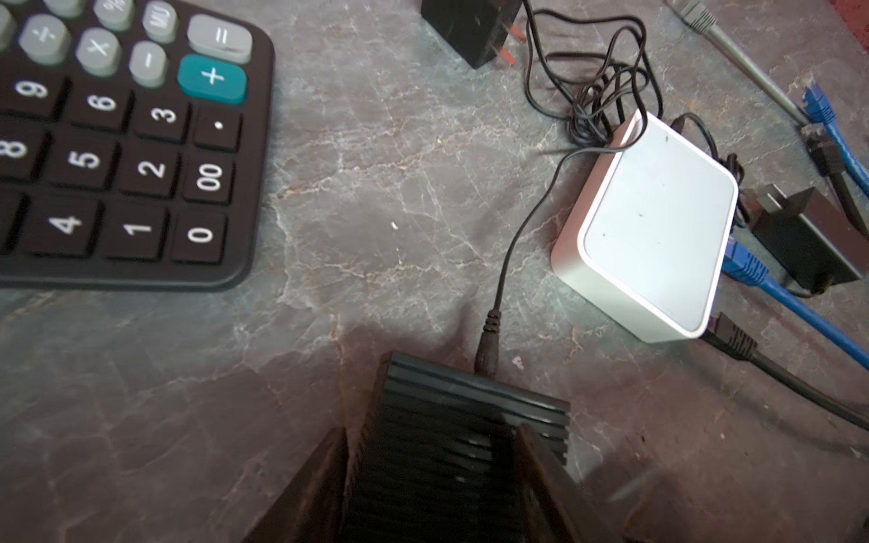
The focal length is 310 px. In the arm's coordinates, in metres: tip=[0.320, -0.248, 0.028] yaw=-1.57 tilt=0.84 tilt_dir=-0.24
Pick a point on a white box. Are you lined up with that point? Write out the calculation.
White box: pixel (638, 251)
Spot straight below the gripper: (428, 446)
Error right in the picture ≈ 0.100 m
Error up in the picture ≈ 0.070 m
Picture right, in the arm's axes = (cos(yaw), sin(yaw)) = (cos(-1.57), sin(-1.57)) = (0.001, -1.000)
Picture up, in the arm's axes = (-sin(yaw), cos(yaw)) = (1.000, 0.001)
Move = error right × picture right + error up × picture up = 0.100 × (0.001, -1.000) + 0.070 × (1.000, 0.001) = (0.070, -0.100) m
New position = tip + move = (0.320, -0.248) + (0.070, -0.100) = (0.390, -0.348) m
Distance to move = √(0.070² + (-0.100)²) = 0.122 m
Lined up (within 0.02 m)? 0.122 ≥ 0.02, so no
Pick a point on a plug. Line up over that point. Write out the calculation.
Plug: pixel (475, 23)
Spot straight below the gripper: (428, 446)
Error right in the picture ≈ 0.028 m
Error up in the picture ≈ 0.192 m
Picture right, in the arm's axes = (cos(yaw), sin(yaw)) = (cos(-1.57), sin(-1.57)) = (0.001, -1.000)
Picture up, in the arm's axes = (-sin(yaw), cos(yaw)) = (1.000, 0.001)
Move = error right × picture right + error up × picture up = 0.028 × (0.001, -1.000) + 0.192 × (1.000, 0.001) = (0.192, -0.028) m
New position = tip + move = (0.320, -0.248) + (0.192, -0.028) = (0.512, -0.276) m
Distance to move = √(0.192² + (-0.028)²) = 0.194 m
Lined up already (within 0.02 m)? 0.194 ≥ 0.02, so no
